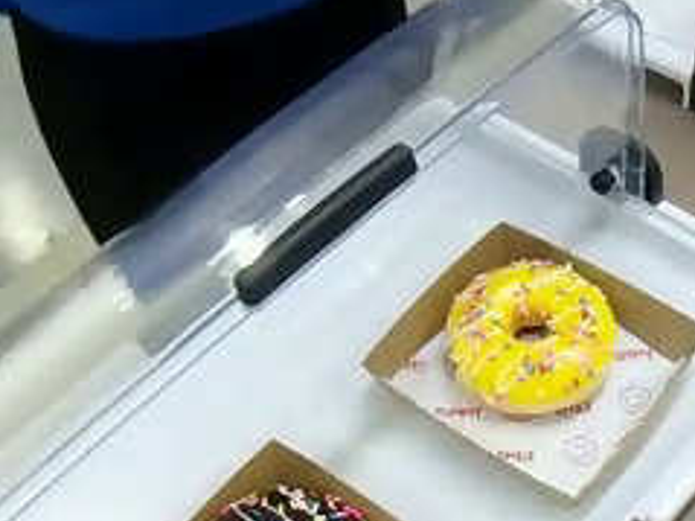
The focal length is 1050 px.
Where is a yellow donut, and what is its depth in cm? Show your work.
Location: (527, 330)
Endpoints: (449, 339), (615, 339)
Size in the image = 615 - 449 = 166 px
Real size ~ 9.0 cm
Depth = focal length * real size / size in the image = 1050 * 9.0 / 166 = 56.9 cm
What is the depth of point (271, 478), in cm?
54.3
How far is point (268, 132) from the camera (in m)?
0.465
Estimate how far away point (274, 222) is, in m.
0.415
